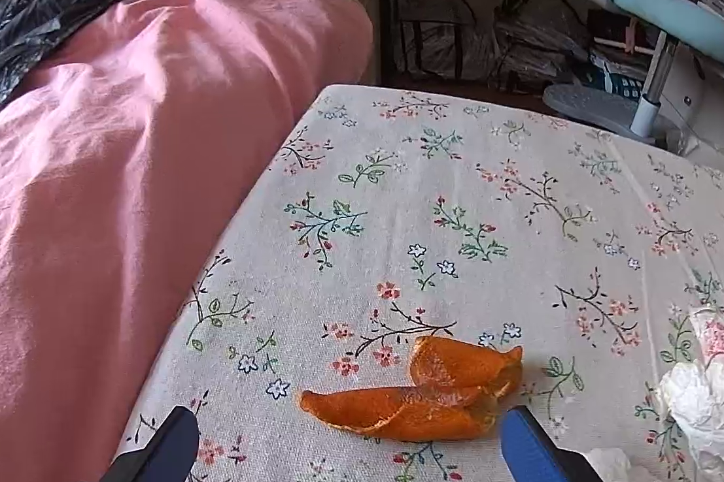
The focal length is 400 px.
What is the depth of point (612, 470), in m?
0.133
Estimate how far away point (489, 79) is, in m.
1.121
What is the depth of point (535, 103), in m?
1.091
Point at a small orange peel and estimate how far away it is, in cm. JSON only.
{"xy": [460, 382], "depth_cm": 15.1}
